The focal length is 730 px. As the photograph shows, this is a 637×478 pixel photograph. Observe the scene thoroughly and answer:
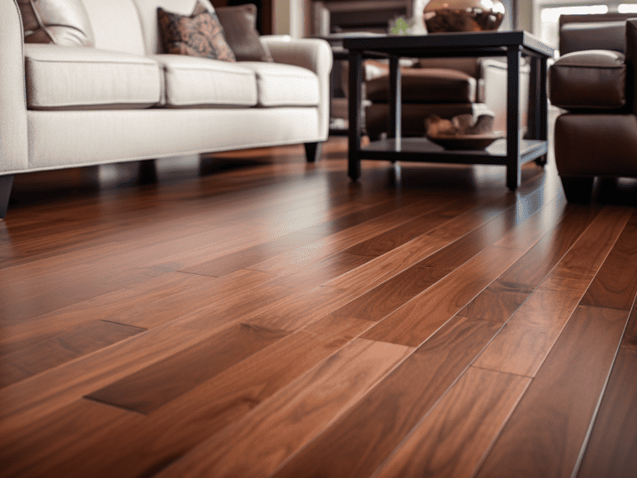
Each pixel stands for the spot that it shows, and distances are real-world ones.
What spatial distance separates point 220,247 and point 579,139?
4.05ft

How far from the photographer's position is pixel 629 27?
7.00 ft

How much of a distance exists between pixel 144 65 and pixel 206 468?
2011 millimetres

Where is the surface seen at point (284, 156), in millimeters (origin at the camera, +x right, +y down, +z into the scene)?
(-188, -450, 3987)

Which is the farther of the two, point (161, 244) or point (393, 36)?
point (393, 36)

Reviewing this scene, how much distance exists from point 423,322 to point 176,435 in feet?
1.51

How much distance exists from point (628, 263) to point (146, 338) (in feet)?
3.15

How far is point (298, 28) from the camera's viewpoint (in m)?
8.96

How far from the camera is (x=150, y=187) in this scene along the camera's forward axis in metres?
2.63

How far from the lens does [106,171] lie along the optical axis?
10.4 ft

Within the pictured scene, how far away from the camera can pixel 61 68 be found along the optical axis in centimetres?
207

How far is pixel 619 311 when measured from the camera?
1.11m

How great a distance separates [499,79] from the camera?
4.80 m

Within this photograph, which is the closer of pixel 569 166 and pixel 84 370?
pixel 84 370

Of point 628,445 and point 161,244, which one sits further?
point 161,244

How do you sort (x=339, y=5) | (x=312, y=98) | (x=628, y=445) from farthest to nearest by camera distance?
(x=339, y=5) → (x=312, y=98) → (x=628, y=445)

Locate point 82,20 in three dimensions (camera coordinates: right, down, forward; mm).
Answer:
(-919, -853, 2817)

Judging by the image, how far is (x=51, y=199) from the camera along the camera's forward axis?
2316 millimetres

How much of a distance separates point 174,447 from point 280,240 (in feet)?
3.29

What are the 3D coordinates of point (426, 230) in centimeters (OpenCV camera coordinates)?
(27, -2, 181)

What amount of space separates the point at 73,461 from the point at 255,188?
78.6 inches

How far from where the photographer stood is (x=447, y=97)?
14.3ft

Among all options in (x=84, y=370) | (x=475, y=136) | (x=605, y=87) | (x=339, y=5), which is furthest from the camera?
(x=339, y=5)
